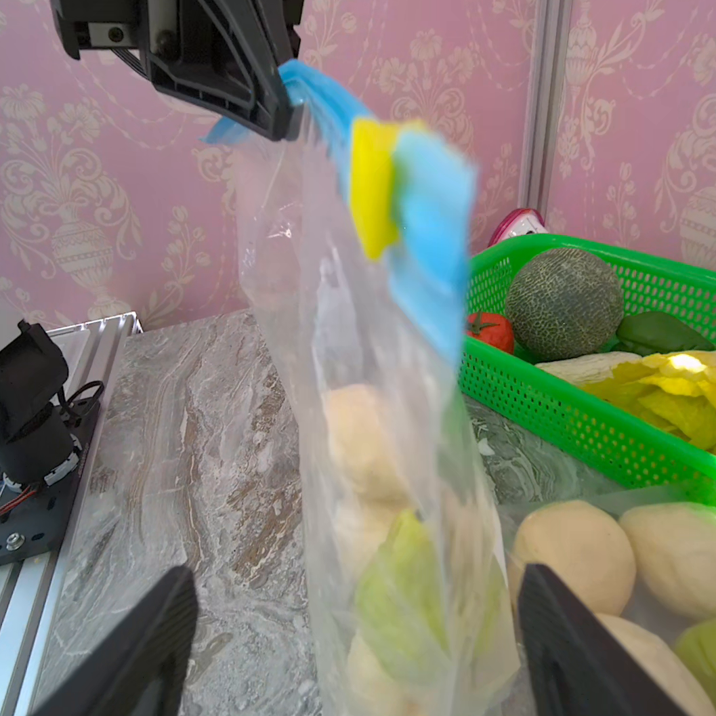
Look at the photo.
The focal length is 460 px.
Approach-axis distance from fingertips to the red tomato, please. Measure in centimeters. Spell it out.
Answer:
thirty-nine centimetres
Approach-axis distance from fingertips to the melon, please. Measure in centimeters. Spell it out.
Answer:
thirty-seven centimetres
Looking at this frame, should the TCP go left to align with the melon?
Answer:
no
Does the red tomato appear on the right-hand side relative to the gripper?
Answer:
yes
